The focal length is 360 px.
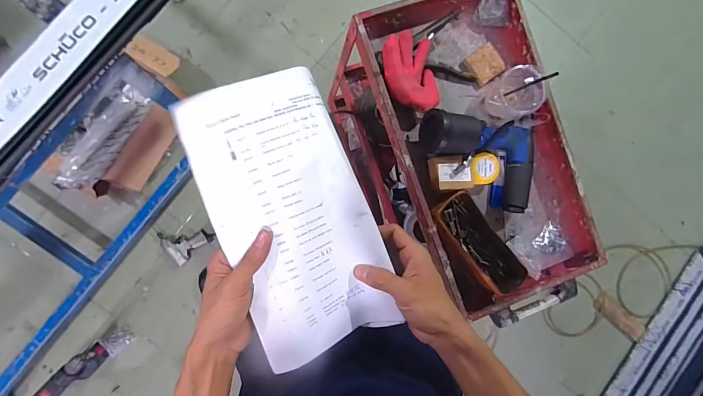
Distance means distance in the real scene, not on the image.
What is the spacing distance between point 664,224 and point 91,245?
7.587 ft

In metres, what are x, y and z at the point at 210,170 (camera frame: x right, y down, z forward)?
(-0.146, -0.028, 0.366)

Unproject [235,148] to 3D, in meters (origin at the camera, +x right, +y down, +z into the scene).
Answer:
(-0.119, -0.051, 0.363)

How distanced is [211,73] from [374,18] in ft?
2.737

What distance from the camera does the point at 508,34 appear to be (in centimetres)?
78.4

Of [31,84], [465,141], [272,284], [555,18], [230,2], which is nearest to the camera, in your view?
[272,284]

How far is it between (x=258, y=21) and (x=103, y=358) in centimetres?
133.2

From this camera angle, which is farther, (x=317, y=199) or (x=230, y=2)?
(x=230, y=2)

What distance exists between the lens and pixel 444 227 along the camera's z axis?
2.341 ft

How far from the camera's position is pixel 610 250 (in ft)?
4.979

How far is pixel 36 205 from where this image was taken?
1.218 m

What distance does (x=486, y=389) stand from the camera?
36.7 cm

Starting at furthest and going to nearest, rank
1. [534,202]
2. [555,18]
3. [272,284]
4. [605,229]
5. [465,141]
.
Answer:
1. [605,229]
2. [555,18]
3. [534,202]
4. [465,141]
5. [272,284]

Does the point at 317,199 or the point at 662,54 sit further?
the point at 662,54

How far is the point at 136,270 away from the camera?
4.164 ft

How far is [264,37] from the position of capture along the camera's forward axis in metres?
1.358

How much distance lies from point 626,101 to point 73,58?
1863 millimetres

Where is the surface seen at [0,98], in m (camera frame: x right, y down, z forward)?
(-0.474, -0.134, 0.480)

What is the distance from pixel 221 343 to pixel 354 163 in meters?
0.994

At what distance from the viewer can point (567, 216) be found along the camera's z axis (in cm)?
80.4

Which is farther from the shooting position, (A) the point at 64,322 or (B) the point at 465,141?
(A) the point at 64,322

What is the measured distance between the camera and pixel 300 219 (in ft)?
1.213

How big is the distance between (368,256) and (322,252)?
51mm
